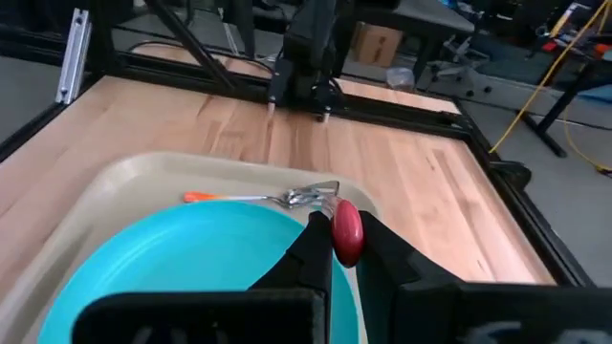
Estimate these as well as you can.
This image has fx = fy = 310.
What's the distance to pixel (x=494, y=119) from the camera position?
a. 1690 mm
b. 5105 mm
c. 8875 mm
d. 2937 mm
d.

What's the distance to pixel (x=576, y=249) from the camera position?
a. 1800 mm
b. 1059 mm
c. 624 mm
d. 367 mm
a.

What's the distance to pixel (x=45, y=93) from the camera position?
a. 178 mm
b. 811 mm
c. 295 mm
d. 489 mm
d.

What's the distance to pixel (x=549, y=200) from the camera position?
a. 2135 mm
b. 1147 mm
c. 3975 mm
a.

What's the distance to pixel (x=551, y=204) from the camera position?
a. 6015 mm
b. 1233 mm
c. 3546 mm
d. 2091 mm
d.

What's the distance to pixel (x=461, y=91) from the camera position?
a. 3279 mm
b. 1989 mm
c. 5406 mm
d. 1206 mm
a.

